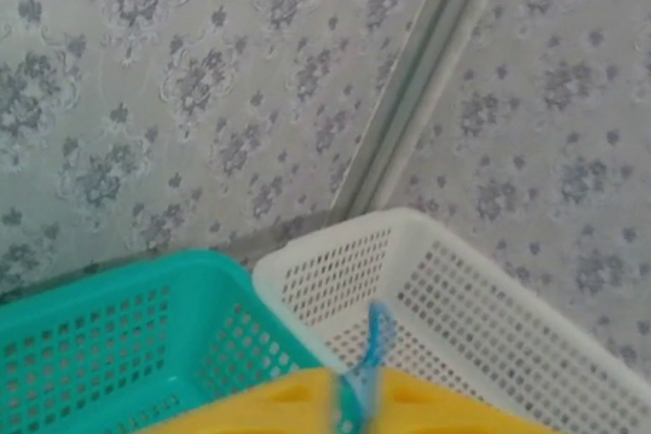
Is the teal basket at (22,360) right of the gripper or left of it?
Left
After a 0.4 metres push forward along its pointing axis, is the end effector still shy of the teal basket at (22,360)?
Nope
